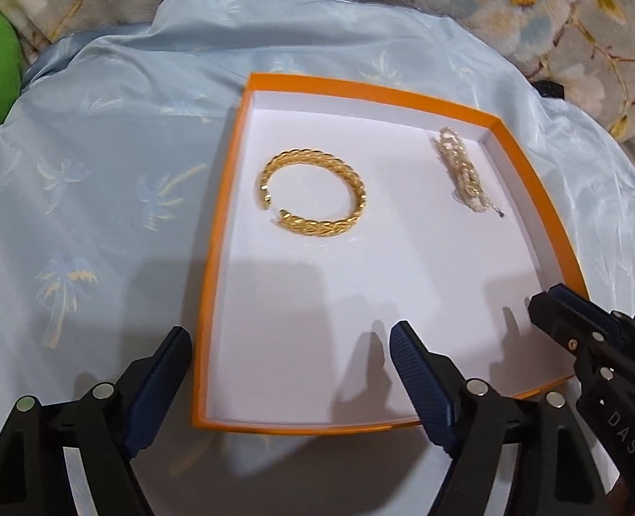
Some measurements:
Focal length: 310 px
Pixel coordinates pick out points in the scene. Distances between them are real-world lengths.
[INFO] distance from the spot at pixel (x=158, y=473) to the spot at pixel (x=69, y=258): 114 millimeters
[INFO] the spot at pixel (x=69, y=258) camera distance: 120 millimeters
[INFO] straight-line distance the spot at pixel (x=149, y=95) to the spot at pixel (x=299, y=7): 156 millimeters
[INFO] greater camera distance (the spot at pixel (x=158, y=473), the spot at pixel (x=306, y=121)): The spot at pixel (x=306, y=121)
